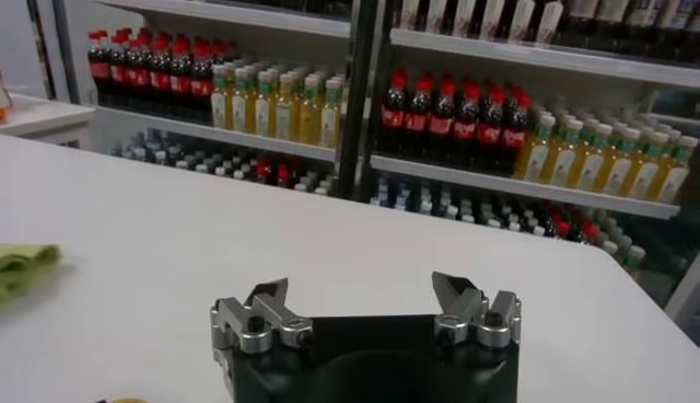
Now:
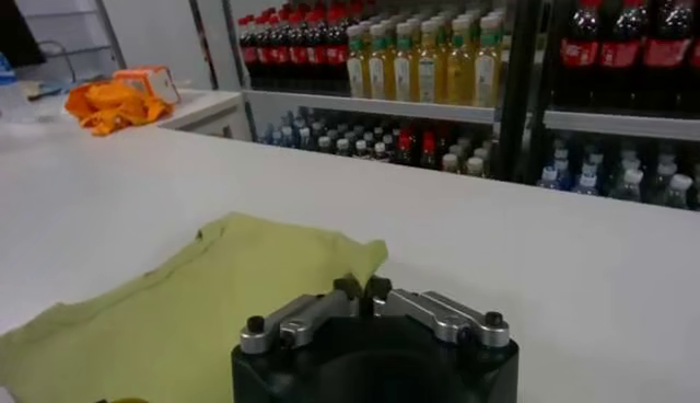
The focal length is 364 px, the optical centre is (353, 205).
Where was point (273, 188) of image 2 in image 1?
[160, 197]
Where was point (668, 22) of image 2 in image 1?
[440, 106]
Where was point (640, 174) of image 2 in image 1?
[430, 204]
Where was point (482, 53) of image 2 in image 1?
[327, 106]
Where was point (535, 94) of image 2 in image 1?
[363, 142]
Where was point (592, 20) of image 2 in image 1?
[399, 96]
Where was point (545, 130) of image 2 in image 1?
[371, 170]
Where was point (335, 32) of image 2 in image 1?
[200, 67]
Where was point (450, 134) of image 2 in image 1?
[299, 167]
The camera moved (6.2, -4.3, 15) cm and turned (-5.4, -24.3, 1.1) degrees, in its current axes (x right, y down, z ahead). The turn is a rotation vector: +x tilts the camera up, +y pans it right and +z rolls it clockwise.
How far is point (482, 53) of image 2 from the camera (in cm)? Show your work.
Match in image 1: (327, 106)
Lens distortion: small
With the camera's turn undone = (327, 106) rotated by (5.4, 24.3, -1.1) degrees = (486, 59)
Disparity in y = 59 - 53 = 6 px, too small to triangulate
Depth by eye: about 85.1 cm
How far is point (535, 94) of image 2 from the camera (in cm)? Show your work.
Match in image 1: (363, 142)
Lens distortion: small
With the camera's turn undone = (363, 142) rotated by (5.4, 24.3, -1.1) degrees = (530, 94)
Disparity in x = 530 - 535 = -5 px, too small to triangulate
Depth by eye: about 74.8 cm
